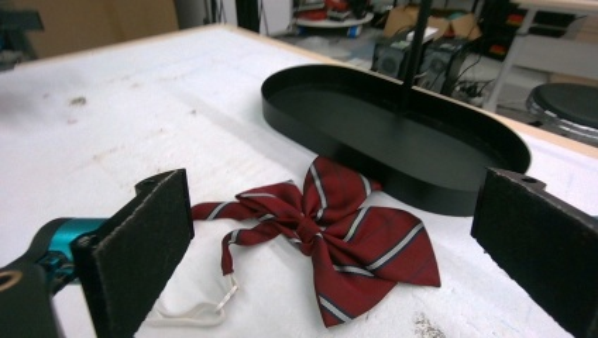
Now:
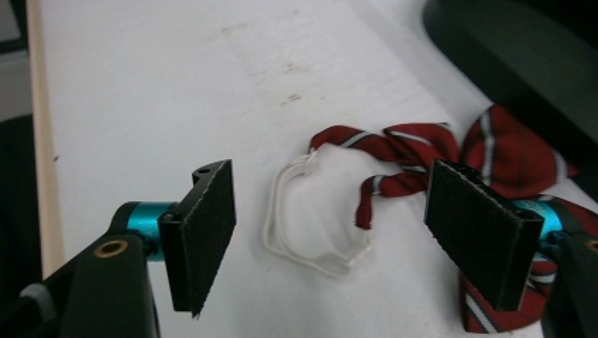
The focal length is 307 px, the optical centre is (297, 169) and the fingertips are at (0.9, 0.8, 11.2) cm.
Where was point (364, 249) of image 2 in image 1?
[231, 290]
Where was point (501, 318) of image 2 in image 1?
[350, 306]
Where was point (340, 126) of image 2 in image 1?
[202, 203]
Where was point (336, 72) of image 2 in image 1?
[199, 166]
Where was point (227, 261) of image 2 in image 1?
out of view
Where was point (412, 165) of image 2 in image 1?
[263, 215]
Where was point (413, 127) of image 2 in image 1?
[262, 188]
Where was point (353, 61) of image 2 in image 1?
[212, 155]
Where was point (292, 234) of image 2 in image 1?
[169, 302]
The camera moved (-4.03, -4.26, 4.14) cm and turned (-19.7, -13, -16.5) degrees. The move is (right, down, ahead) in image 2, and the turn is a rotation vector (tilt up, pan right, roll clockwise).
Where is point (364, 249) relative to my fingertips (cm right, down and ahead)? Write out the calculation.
Same point in image 1: (231, 290)
Lens distortion: small
With the camera's turn undone = (231, 290) rotated by (19.7, 13, 16.5) degrees = (289, 166)
Disparity in y = 166 - 249 = -83 px
Pixels from centre = 166 - 169 = -3 px
Depth = (focal length * move down - pixels from centre * move ahead) / disparity = (307 * (-4.26) - (-3) * 4.14) / (-83) = (-1307.82 - (-12.42)) / (-83) = -1295.4 / (-83) = 15.6 cm
Right of the camera = (x - centre x) * depth / focal length = (364 - 297) * 15.6 / 307 = 3.4 cm
Down from the camera = (y - centre y) * depth / focal length = (249 - 169) * 15.6 / 307 = 4.1 cm
Offset = (right, down, depth) - fingertips = (3.4, 4.1, 15.6) - (0.9, 0.8, 11.2) = (2.5, 3.3, 4.4) cm
Between the fingers? no
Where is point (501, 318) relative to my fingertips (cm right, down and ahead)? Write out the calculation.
Same point in image 1: (350, 306)
Lens distortion: small
With the camera's turn undone = (350, 306) rotated by (19.7, 13, 16.5) degrees = (391, 216)
Disparity in x = 391 - 501 = -110 px
Pixels from centre = 391 - 297 = 94 px
Depth = (focal length * move right - pixels from centre * move ahead) / disparity = (307 * (-4.03) - 94 * 4.14) / (-110) = (-1237.21 - 389.16) / (-110) = -1626.37 / (-110) = 14.8 cm
Right of the camera = (x - centre x) * depth / focal length = (501 - 297) * 14.8 / 307 = 9.8 cm
Down from the camera = (y - centre y) * depth / focal length = (318 - 169) * 14.8 / 307 = 7.2 cm
Offset = (right, down, depth) - fingertips = (9.8, 7.2, 14.8) - (0.9, 0.8, 11.2) = (8.9, 6.4, 3.6) cm
Between the fingers? no
